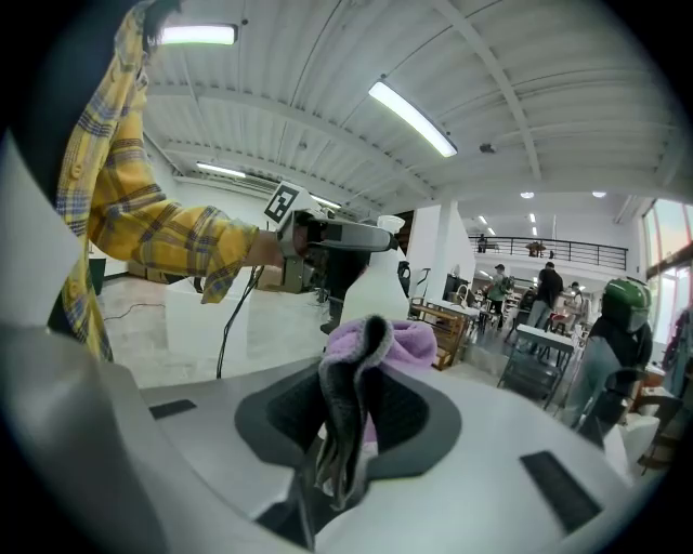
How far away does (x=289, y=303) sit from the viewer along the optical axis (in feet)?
10.44

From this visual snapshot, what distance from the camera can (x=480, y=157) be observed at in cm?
156.6

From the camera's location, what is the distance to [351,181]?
10.709 ft

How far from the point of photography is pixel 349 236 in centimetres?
17.2

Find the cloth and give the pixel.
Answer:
(382,348)

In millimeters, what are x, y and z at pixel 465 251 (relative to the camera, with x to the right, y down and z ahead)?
(3473, -807, 4326)

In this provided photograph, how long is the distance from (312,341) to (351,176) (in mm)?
3167

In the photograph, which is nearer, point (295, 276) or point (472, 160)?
point (295, 276)

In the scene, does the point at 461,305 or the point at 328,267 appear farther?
the point at 461,305

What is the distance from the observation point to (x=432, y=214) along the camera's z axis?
3284mm

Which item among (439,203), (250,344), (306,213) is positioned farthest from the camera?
(439,203)

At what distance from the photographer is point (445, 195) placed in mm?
2503

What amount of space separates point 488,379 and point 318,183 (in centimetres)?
466.9

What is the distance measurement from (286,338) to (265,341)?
26.9cm

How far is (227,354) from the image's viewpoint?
46.91 inches

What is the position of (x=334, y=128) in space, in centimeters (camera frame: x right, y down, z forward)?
(-22.1, -205.2, 176.2)

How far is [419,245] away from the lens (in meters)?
3.35

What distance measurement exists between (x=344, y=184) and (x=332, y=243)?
12.822 feet
